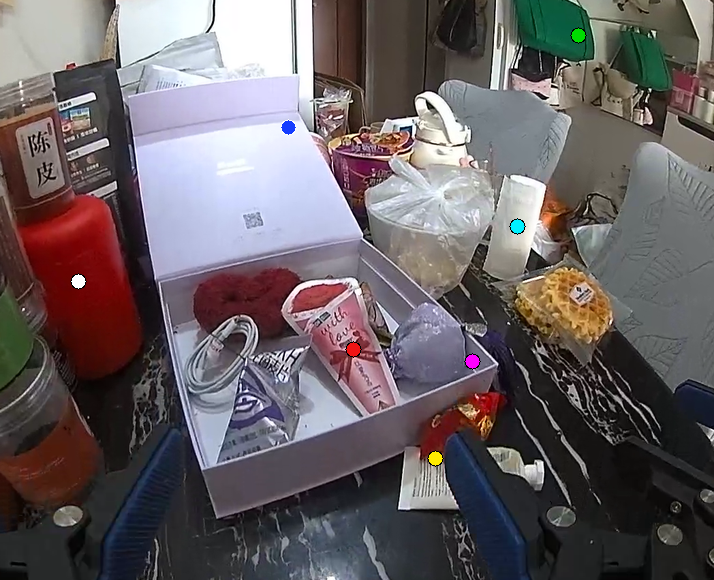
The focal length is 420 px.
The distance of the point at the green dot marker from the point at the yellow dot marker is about 2112 mm.
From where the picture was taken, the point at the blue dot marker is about 514 mm away.
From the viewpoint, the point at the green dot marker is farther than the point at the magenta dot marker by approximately 1210 mm.
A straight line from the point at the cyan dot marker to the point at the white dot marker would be 461 mm long.
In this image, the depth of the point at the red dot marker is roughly 336 mm.
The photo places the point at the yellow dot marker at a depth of 280 mm.
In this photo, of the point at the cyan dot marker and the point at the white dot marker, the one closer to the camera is the point at the white dot marker.
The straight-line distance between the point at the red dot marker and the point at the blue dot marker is 328 mm.
